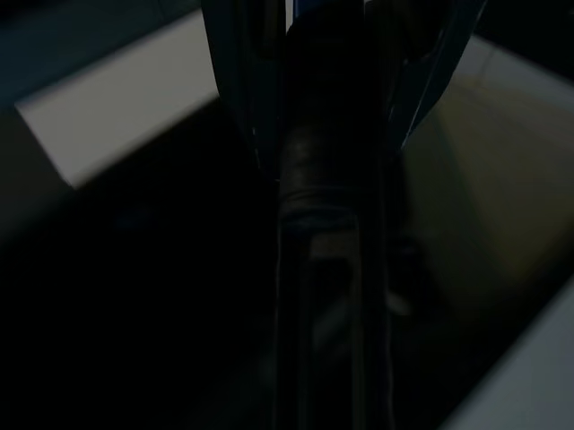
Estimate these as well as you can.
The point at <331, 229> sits 3 inches from the camera.
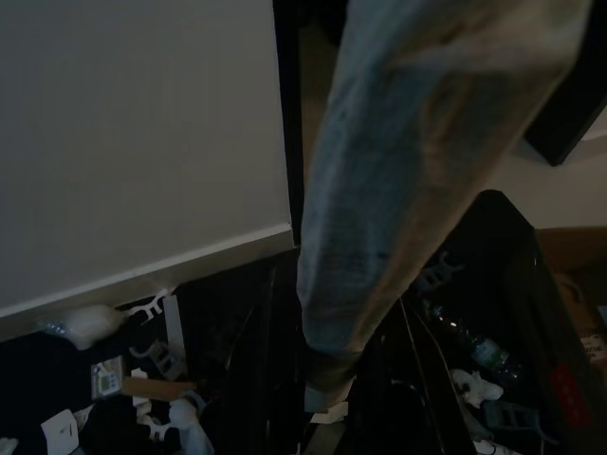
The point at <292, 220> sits 27 inches from the camera.
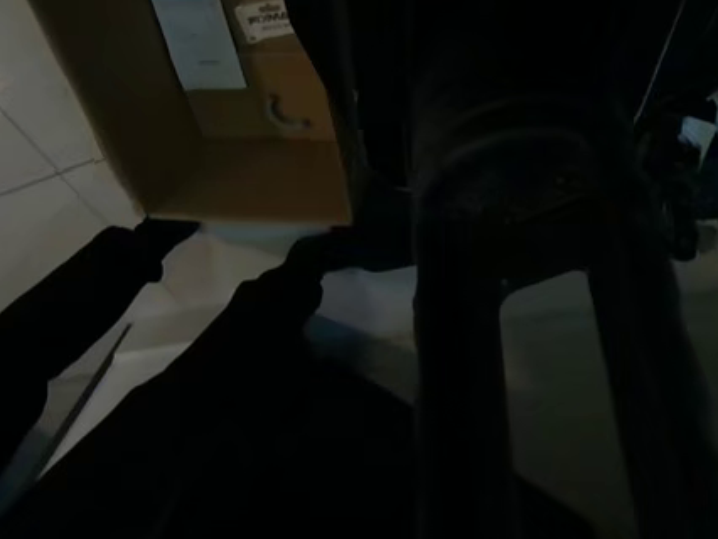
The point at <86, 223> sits 36 inches from the camera.
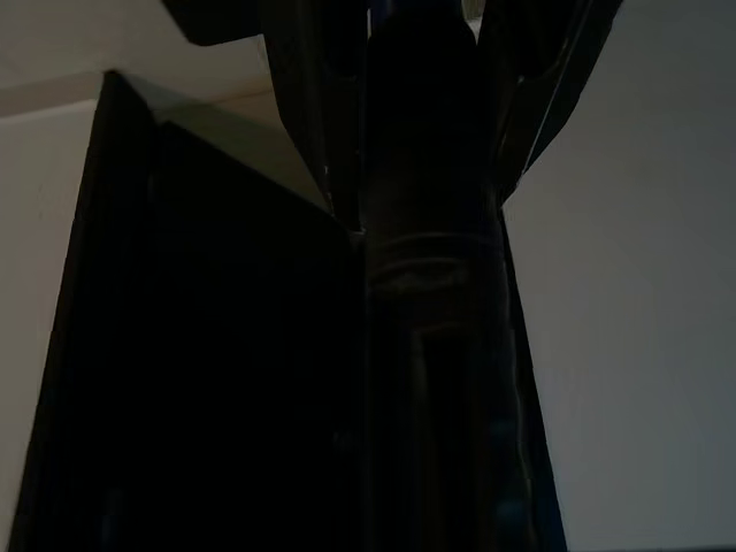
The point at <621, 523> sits 18 inches from the camera.
